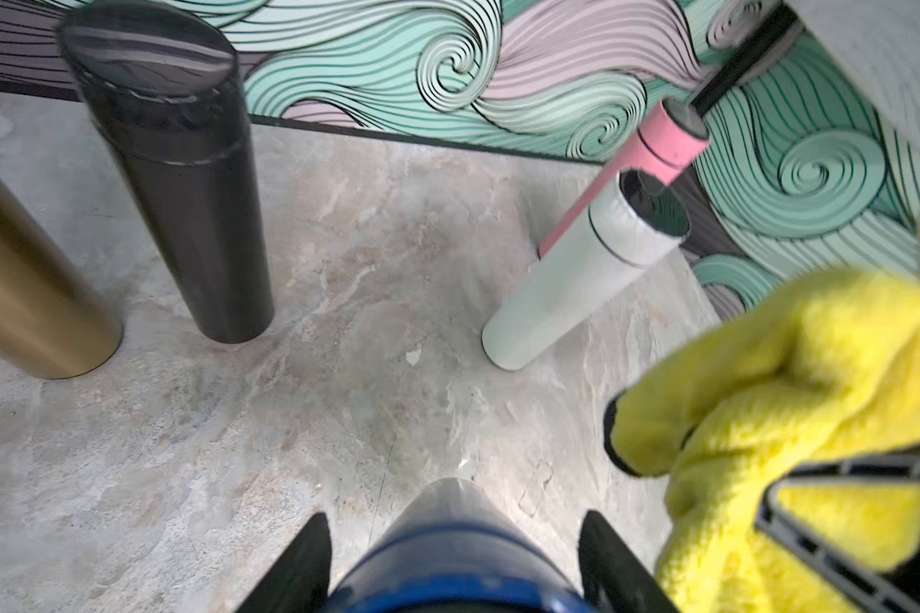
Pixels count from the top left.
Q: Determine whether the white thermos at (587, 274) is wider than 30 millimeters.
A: yes
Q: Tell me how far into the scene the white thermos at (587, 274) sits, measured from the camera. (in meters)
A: around 0.276 meters
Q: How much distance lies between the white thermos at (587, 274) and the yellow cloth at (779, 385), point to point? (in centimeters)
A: around 17.9 centimeters
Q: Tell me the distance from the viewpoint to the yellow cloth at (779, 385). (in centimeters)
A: around 10.6 centimeters
